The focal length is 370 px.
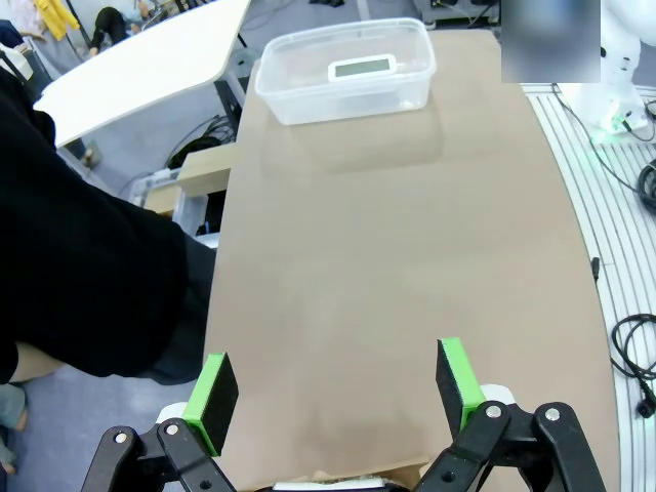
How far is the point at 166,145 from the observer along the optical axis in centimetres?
224.1

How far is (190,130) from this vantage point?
2240mm

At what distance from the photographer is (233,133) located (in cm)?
190.8

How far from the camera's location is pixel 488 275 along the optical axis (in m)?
0.500

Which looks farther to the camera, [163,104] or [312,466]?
[163,104]

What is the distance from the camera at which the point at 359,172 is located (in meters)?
0.624

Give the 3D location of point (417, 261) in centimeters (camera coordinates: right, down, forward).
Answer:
(12.7, 1.4, 53.3)

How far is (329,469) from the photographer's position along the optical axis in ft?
1.413

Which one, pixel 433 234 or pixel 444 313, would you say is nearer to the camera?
pixel 444 313

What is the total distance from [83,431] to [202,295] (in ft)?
4.907

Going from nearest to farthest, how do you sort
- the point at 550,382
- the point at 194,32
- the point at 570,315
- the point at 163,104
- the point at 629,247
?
the point at 550,382 → the point at 570,315 → the point at 629,247 → the point at 194,32 → the point at 163,104

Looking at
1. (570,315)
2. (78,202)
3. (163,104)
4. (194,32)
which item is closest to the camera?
(570,315)

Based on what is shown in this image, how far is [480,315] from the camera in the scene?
479 millimetres

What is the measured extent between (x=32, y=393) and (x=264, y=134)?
7.385 ft

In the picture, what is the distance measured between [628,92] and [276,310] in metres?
0.900

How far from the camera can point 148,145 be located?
2.297m

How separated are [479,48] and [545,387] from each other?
0.713m

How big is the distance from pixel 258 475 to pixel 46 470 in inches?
80.82

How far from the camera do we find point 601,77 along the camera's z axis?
1.978 ft

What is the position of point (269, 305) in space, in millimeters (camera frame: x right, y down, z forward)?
(-92, 80, 552)

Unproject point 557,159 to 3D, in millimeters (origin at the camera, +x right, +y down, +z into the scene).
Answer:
(503, -207, 706)

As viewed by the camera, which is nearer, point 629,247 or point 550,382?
point 550,382

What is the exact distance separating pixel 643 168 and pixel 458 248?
592 mm
